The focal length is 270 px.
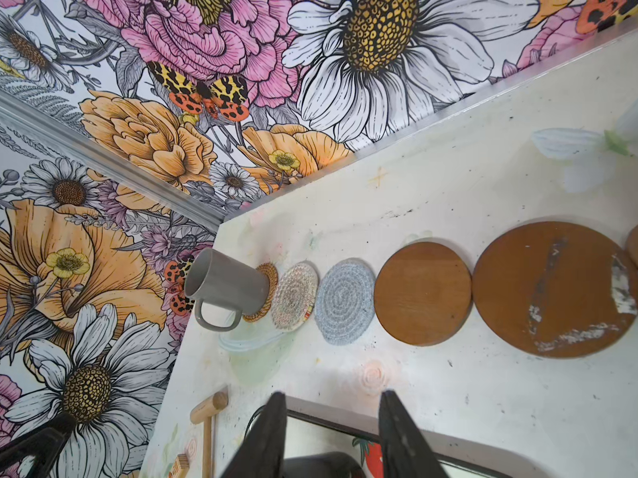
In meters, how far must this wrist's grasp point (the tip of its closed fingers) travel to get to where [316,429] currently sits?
0.26

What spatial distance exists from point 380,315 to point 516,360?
133 millimetres

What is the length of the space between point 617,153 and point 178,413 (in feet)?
2.42

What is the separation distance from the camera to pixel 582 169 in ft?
0.79

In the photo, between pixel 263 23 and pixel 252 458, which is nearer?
pixel 252 458

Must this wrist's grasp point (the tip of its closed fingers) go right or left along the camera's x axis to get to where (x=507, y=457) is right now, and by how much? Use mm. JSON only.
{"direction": "right", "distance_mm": 143}

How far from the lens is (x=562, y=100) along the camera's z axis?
0.28 metres

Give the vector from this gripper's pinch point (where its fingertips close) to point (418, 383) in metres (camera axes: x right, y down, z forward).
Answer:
(0.097, 0.081, 0.167)

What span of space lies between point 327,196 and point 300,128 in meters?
0.12

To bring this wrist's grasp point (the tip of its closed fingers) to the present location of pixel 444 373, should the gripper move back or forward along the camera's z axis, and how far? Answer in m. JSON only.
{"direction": "forward", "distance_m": 0.155}

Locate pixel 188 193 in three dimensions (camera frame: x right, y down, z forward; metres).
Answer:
(-0.360, -0.114, 0.765)

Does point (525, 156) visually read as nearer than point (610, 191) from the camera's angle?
No

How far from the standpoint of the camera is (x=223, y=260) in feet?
1.41

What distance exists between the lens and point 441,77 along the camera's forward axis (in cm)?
37.2

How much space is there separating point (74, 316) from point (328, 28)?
69.4 cm

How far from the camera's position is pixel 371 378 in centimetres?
29.2

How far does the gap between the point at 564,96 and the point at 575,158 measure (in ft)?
0.25

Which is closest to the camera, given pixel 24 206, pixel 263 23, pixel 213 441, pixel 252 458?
pixel 252 458

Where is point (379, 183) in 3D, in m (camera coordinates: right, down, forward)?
(0.094, -0.079, 0.414)

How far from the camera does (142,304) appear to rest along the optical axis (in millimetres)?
666

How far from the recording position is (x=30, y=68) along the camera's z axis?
49.4 cm

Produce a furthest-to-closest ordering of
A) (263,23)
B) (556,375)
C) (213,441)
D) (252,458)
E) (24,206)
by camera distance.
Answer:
(24,206) > (213,441) > (263,23) > (556,375) > (252,458)

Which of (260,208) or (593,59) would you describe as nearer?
(593,59)

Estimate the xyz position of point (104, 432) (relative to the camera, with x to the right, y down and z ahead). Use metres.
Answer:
(-0.453, 0.383, 0.569)

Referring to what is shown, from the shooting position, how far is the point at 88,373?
572mm

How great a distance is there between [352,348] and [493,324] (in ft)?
0.53

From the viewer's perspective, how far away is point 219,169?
0.64 m
